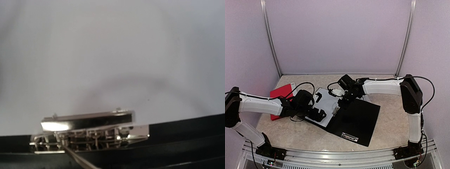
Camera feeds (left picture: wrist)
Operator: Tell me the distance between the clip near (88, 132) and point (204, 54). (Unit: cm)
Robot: 12 cm
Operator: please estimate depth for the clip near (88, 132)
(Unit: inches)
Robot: 5 in
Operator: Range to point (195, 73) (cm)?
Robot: 15 cm
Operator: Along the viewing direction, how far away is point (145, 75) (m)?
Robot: 0.15 m
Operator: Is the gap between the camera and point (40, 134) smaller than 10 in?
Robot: yes
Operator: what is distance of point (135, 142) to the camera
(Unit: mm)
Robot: 142 mm
